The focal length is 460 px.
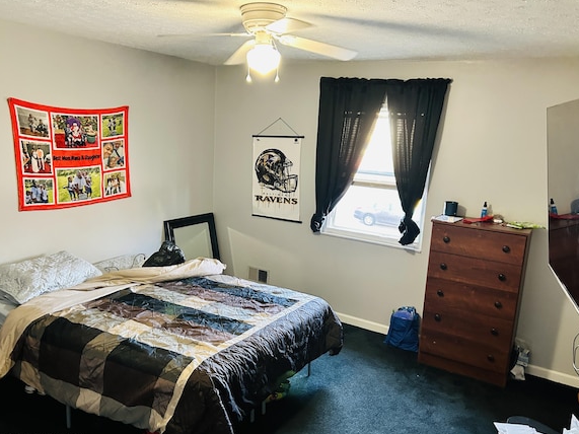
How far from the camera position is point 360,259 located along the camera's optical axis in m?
4.06

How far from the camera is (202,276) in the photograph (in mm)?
3532

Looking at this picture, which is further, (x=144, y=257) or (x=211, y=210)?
(x=211, y=210)

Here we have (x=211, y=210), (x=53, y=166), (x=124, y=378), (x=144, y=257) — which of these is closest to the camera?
(x=124, y=378)

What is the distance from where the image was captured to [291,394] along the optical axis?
303 cm

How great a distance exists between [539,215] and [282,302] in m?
1.94

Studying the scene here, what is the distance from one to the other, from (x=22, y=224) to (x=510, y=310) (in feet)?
11.0

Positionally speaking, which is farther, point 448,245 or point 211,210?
point 211,210

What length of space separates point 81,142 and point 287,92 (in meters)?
1.81

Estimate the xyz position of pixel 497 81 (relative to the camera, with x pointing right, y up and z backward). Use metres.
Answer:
(1.50, 0.98, -3.37)

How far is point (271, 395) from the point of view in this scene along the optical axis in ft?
9.45

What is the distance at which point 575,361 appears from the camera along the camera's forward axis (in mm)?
3322

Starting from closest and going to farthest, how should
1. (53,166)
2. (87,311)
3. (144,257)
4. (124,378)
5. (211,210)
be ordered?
(124,378), (87,311), (53,166), (144,257), (211,210)

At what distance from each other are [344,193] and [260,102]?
1197 millimetres

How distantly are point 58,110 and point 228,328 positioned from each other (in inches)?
77.0

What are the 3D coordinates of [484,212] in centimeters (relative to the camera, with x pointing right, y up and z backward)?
(144, 3, -346)

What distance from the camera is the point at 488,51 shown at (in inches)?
119

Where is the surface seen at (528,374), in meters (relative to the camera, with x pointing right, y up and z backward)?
(1.78, -1.18, -3.47)

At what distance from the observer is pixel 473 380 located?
335 cm

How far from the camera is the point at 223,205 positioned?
4.75 meters

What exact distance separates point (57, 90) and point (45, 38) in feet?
1.12

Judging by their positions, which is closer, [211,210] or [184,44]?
[184,44]

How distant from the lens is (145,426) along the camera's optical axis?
7.12 ft
